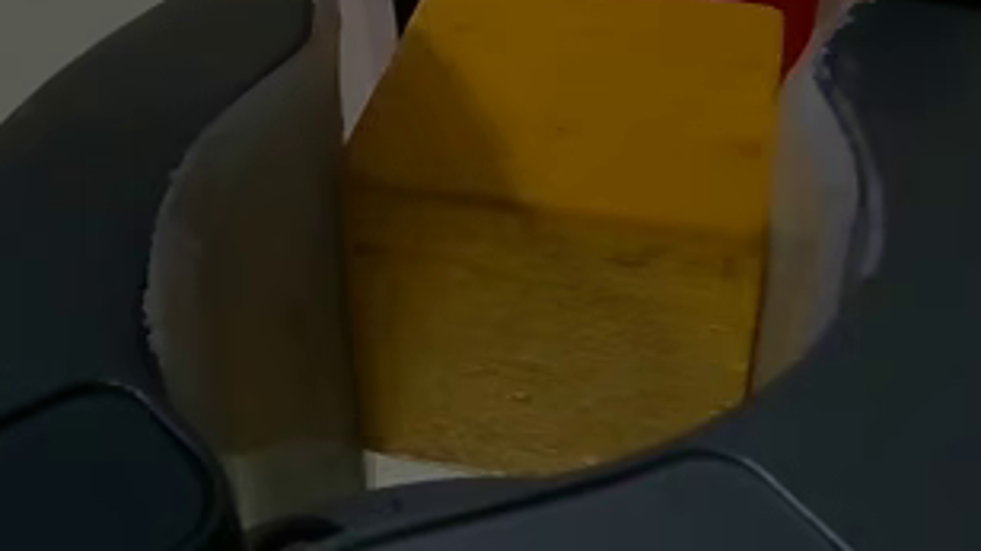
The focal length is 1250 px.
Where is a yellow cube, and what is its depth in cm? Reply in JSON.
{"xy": [562, 144], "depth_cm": 10.9}
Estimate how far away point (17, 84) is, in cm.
25.8
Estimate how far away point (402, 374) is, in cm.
11.5
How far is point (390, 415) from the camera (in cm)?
11.8
